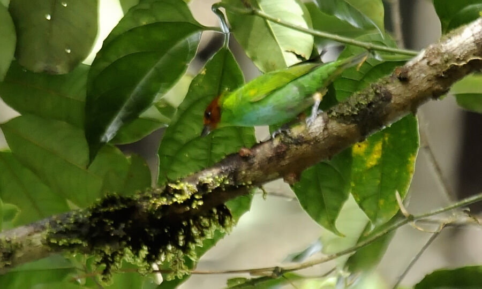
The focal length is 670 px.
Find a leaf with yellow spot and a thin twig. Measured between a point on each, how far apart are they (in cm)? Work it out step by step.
Leaf with yellow spot: pixel (384, 168), depth: about 45.2 cm
Thin twig: pixel (433, 158), depth: about 58.0 cm
Gap across the image: about 7.0 cm
Depth gap = 58.0 - 45.2 = 12.8 cm
Straight-line distance = sqrt(gap across the image^2 + depth gap^2) = sqrt(7.0^2 + 12.8^2) = 14.6 cm
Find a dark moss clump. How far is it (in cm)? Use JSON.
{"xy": [141, 230], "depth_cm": 42.9}
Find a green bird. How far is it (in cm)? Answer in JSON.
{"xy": [277, 96], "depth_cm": 49.0}
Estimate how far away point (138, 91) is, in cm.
44.6
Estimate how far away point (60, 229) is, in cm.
41.7
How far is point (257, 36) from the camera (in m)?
0.459
